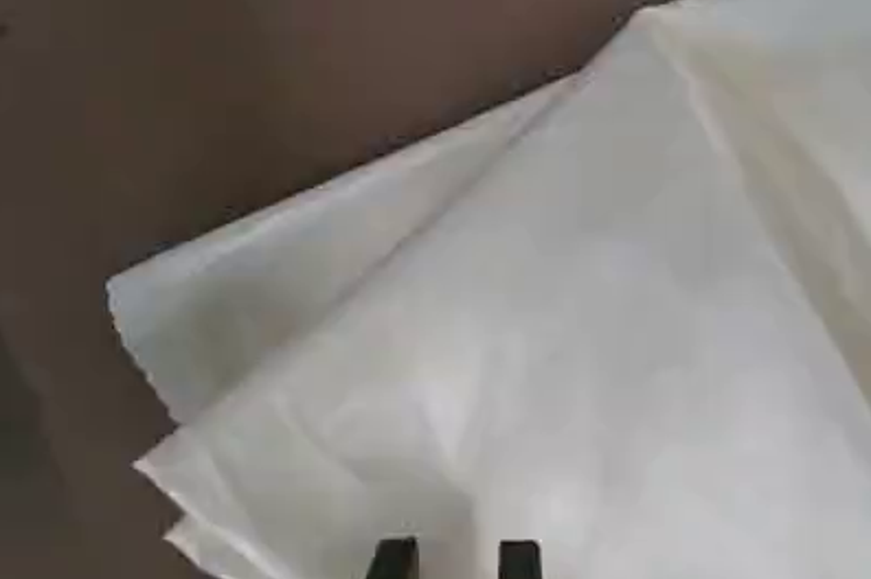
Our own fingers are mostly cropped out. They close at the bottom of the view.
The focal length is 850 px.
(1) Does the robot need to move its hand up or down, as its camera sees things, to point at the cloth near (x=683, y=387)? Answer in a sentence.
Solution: I'd say up.
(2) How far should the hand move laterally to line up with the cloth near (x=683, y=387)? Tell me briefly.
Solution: About 5.9 centimetres right, I think.
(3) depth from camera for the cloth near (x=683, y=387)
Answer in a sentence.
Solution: It's about 25.0 centimetres away.
